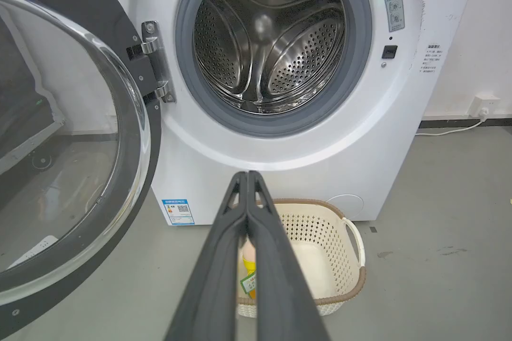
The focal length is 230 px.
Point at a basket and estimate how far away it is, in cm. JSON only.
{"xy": [315, 223], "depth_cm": 59.7}
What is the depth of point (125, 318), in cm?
52.9
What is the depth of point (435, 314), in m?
0.49
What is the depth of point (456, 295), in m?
0.51
